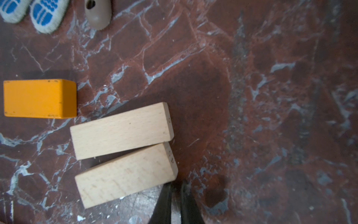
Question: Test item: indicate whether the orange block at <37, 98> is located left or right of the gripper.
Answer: Left.

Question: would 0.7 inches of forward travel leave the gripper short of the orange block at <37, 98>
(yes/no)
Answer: Yes.

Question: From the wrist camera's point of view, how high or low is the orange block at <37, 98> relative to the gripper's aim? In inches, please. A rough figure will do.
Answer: 2 inches up.

